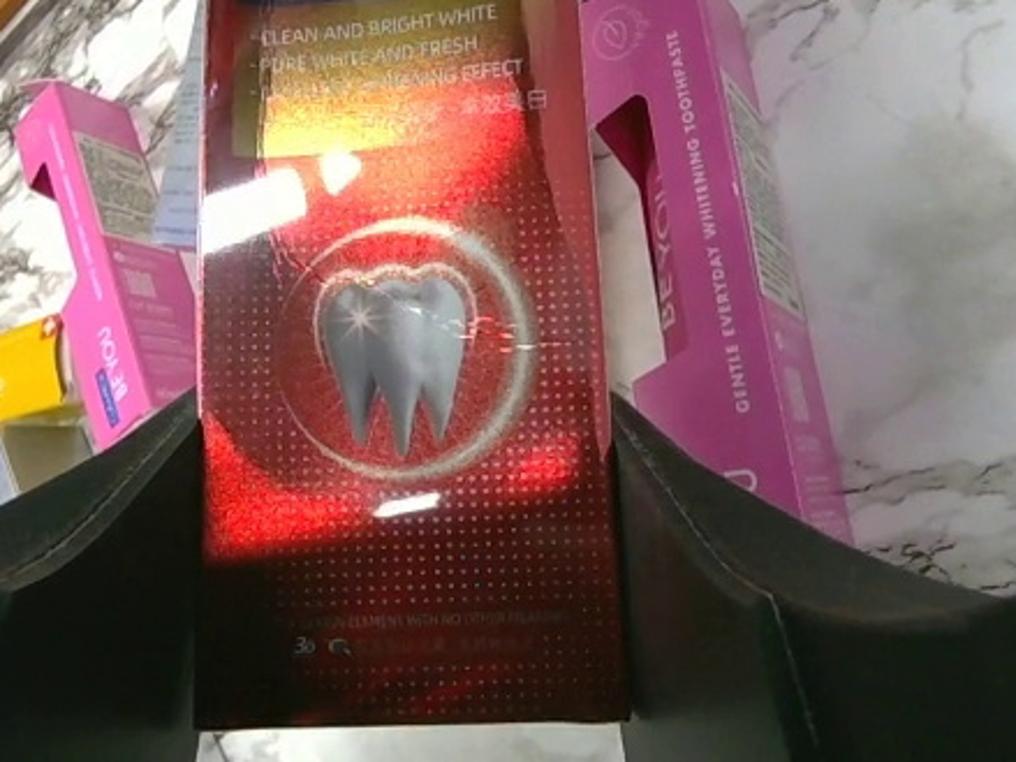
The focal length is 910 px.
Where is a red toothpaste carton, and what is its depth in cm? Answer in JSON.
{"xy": [415, 557], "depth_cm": 11.6}
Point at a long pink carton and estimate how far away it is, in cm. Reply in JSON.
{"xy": [734, 394], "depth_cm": 18.7}
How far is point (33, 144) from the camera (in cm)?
36.9
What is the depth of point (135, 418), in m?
0.302
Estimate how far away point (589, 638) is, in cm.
11.3
